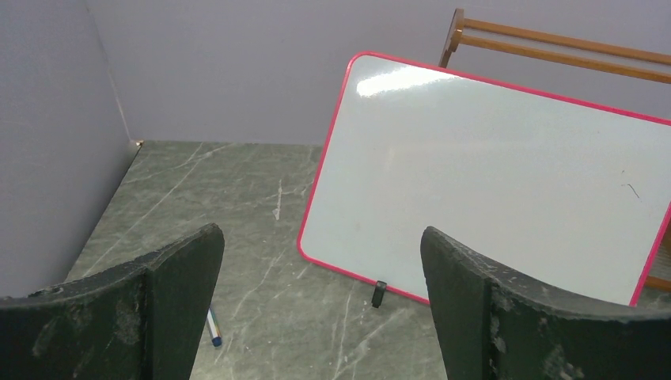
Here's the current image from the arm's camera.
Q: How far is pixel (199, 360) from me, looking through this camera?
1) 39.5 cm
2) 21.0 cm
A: 1) 39.5 cm
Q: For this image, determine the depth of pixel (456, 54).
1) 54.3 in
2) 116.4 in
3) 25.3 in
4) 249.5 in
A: 3) 25.3 in
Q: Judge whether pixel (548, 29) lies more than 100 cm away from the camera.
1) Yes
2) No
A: 2) No
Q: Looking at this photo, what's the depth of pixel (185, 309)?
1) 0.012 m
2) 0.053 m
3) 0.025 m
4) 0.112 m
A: 4) 0.112 m
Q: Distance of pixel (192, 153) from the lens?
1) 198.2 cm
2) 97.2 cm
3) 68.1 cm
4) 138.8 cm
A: 3) 68.1 cm
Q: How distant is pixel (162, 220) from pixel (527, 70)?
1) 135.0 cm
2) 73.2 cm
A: 2) 73.2 cm
